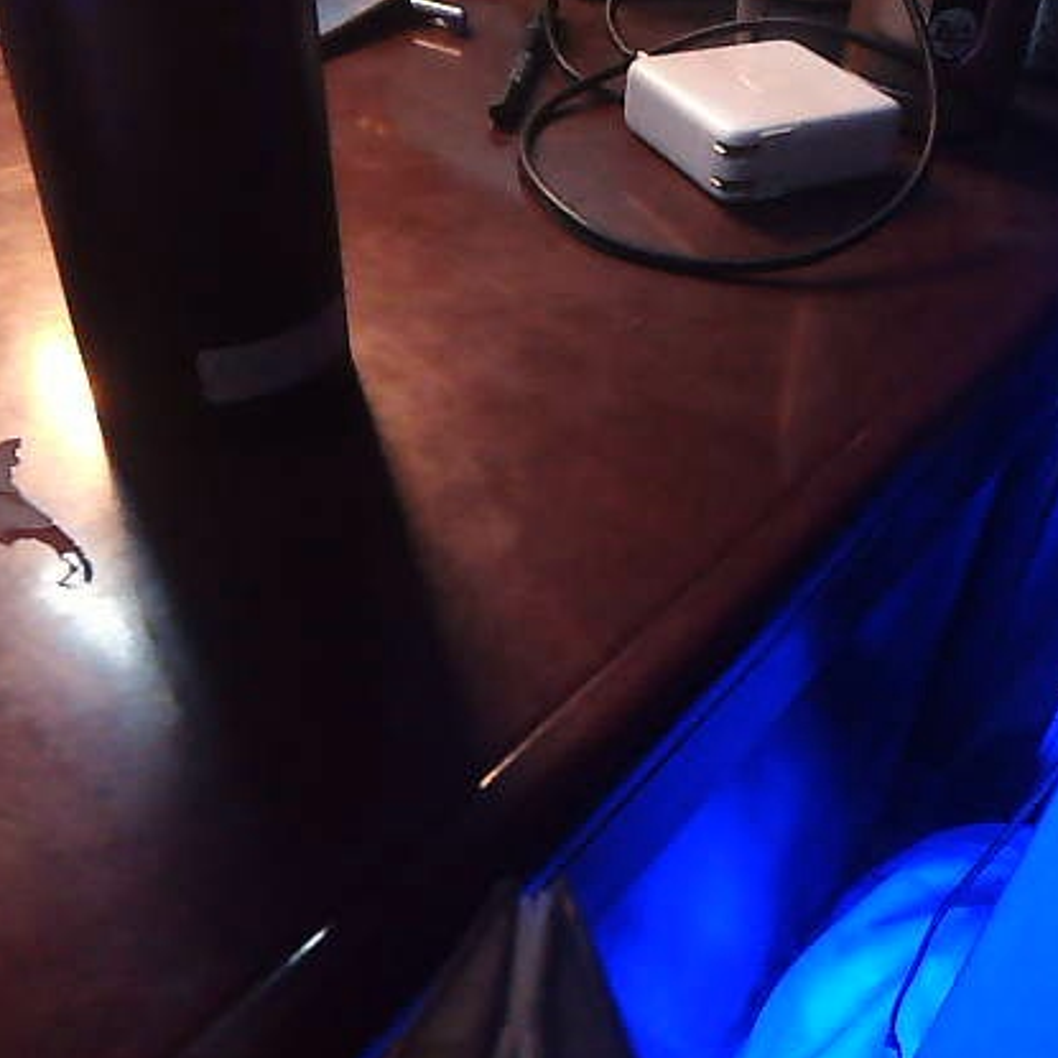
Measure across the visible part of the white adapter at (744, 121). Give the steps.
Actual size ≈ 9.6 cm
Edge pixels: (640, 135), (896, 103)
Apparent size = √((896 − 640)² + (135 − 103)²) = 258 px
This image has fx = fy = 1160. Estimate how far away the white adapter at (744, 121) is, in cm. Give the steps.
Depth = focal length × actual size / apparent size = 1160 × 9.6 / 258 = 43.2 cm
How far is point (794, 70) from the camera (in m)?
0.448
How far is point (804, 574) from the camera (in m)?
0.283
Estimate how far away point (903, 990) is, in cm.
82.0
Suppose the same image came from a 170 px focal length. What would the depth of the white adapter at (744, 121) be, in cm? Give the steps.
Depth = focal length × actual size / apparent size = 170 × 9.6 / 258 = 6.3 cm
